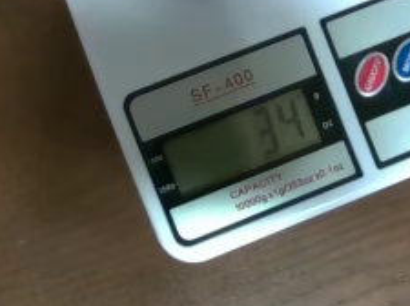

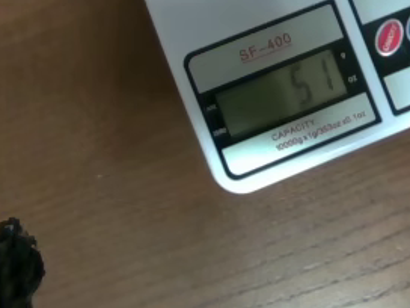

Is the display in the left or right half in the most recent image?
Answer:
right
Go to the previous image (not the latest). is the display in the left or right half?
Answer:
right
